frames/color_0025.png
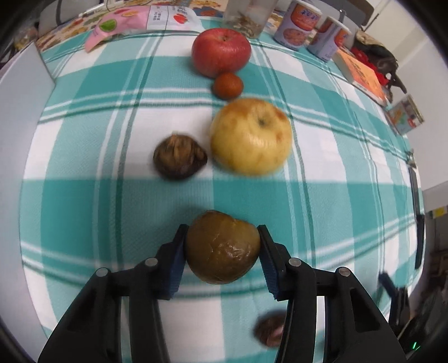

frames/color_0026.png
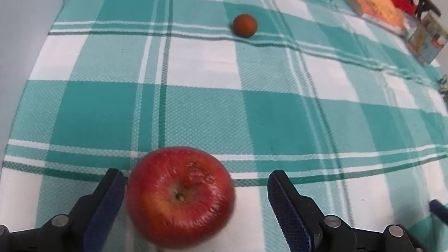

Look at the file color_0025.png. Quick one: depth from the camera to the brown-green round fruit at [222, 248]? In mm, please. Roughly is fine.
82 mm.
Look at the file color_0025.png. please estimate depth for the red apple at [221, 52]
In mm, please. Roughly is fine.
138 mm.
